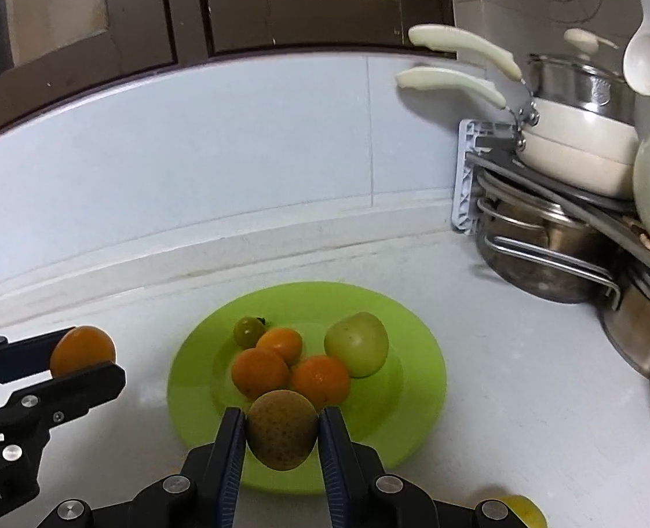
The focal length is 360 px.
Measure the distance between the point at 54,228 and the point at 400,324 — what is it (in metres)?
0.41

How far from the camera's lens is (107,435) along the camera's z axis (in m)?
0.22

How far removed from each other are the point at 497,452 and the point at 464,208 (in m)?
0.35

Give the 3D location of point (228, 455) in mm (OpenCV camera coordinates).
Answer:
(-24, 48, 78)

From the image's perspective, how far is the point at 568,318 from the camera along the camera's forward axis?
1.102 feet

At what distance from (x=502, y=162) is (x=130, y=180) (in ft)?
1.43

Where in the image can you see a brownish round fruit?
[282,429]

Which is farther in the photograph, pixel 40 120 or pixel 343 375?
pixel 40 120

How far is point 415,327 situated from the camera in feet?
0.99

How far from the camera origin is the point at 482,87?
34.6 centimetres

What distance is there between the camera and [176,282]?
1.376 ft

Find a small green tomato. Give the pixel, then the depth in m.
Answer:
[249, 331], 0.297 m

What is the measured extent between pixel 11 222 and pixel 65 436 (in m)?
0.29

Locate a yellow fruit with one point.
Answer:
(526,513)

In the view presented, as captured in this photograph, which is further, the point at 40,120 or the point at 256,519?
the point at 40,120

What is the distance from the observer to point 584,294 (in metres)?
0.35

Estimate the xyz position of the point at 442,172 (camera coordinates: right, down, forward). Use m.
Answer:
(0.168, -0.134, 0.483)

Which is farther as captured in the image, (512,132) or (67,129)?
(512,132)

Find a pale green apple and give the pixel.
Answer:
[356, 344]

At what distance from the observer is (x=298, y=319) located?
336 millimetres

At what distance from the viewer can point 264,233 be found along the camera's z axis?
0.43 meters
